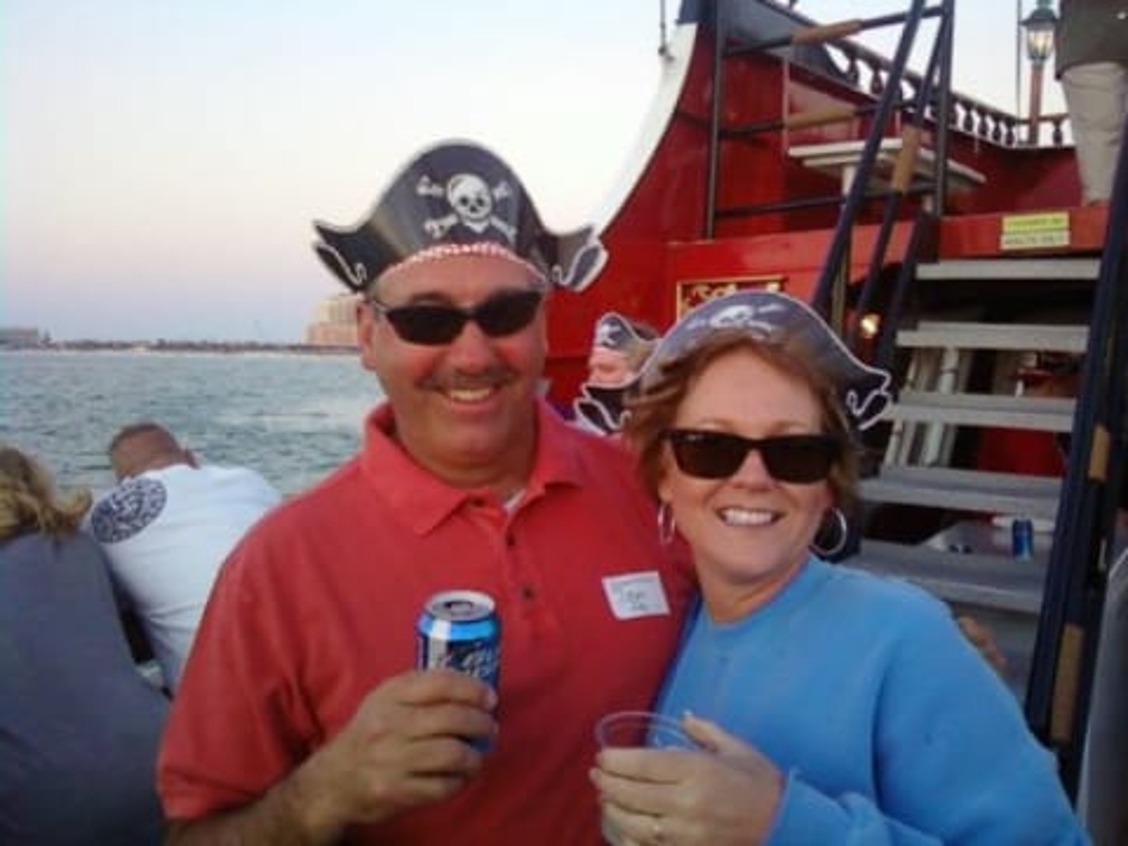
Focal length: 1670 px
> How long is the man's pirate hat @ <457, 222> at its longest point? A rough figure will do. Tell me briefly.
27 centimeters end to end.
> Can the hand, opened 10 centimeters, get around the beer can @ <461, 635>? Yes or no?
yes
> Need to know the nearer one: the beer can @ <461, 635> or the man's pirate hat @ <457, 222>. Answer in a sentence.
The beer can sits closer.
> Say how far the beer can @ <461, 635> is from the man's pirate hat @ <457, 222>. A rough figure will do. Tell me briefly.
approx 45 centimeters
